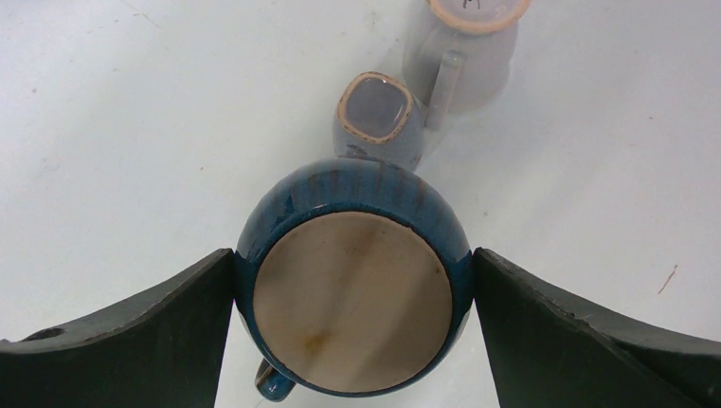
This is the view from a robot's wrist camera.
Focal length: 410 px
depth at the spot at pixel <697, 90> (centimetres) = 31.9
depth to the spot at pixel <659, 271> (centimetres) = 29.9
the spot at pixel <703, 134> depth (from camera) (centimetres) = 31.3
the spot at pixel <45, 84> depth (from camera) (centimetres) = 36.5
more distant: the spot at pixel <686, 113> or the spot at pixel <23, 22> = spot at pixel <23, 22>
